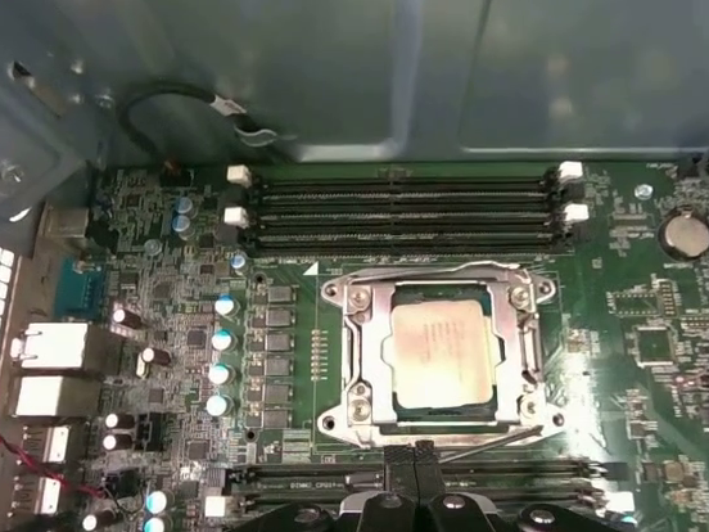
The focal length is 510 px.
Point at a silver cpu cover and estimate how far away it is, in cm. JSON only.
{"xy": [437, 355], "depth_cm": 20.8}
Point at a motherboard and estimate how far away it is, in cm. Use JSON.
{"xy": [314, 316], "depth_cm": 22.1}
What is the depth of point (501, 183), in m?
0.24
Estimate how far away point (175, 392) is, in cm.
21.2
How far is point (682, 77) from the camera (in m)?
0.19
